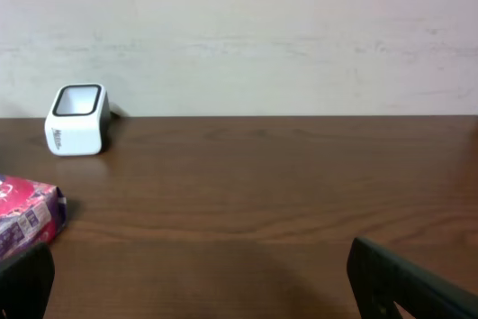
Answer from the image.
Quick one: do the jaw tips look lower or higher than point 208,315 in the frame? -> higher
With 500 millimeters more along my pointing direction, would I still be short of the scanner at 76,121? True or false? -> false
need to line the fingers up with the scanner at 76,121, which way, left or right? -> left
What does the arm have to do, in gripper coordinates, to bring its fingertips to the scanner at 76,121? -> left: 189 millimeters, down: 61 millimeters and forward: 367 millimeters
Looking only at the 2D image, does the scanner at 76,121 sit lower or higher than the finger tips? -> higher
